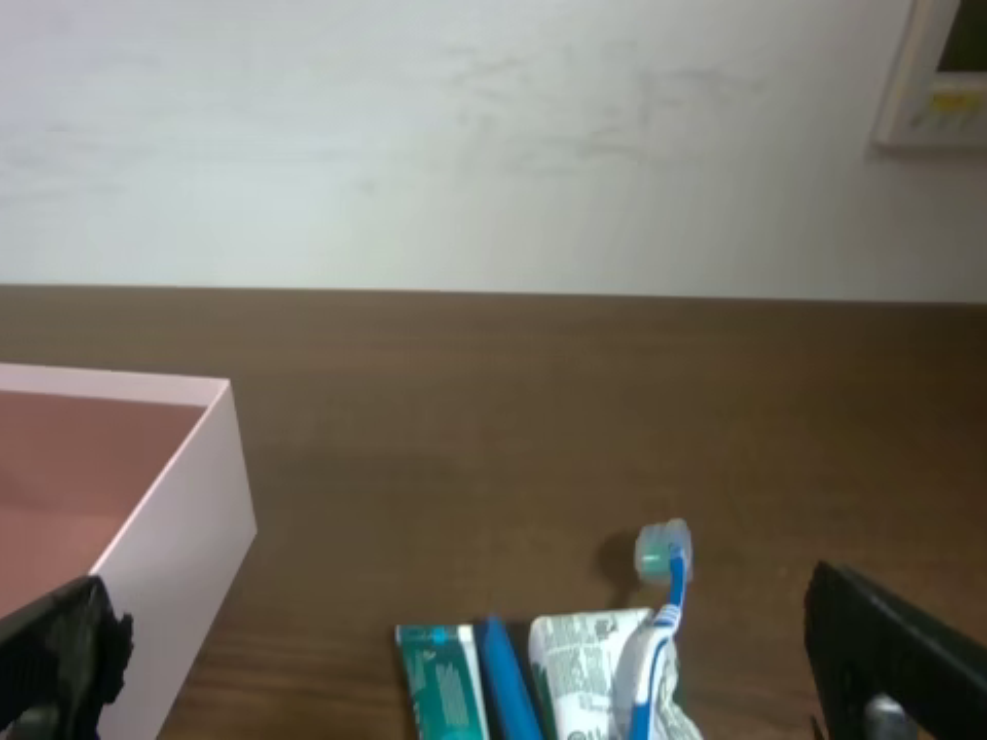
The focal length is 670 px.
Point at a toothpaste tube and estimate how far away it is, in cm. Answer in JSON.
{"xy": [436, 648], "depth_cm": 27.6}
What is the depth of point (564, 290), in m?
0.626
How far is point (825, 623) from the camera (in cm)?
8.8
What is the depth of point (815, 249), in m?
0.596
